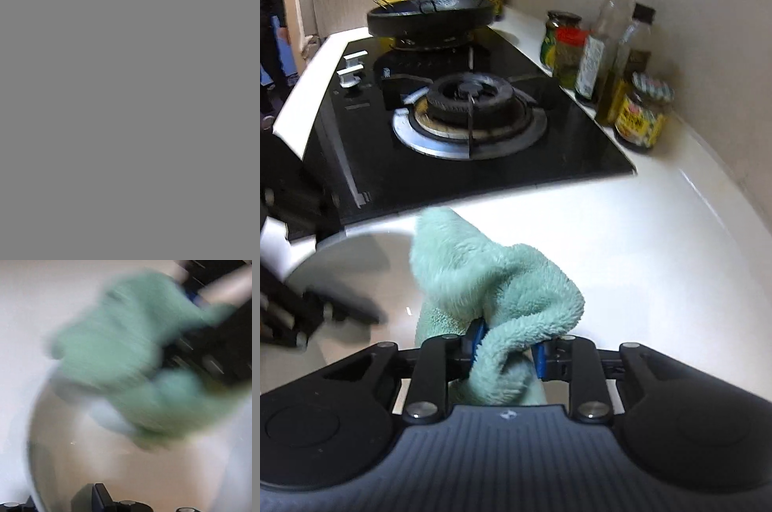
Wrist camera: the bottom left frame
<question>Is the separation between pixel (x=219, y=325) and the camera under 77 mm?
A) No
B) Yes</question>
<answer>A)</answer>
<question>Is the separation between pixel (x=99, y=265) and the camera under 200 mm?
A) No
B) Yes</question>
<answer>A)</answer>
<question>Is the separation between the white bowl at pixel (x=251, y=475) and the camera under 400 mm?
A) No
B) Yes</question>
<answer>B)</answer>
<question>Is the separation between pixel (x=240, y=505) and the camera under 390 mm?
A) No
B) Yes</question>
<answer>B)</answer>
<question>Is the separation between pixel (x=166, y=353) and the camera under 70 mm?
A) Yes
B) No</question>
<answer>B)</answer>
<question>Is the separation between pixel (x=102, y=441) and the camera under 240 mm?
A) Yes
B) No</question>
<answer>A)</answer>
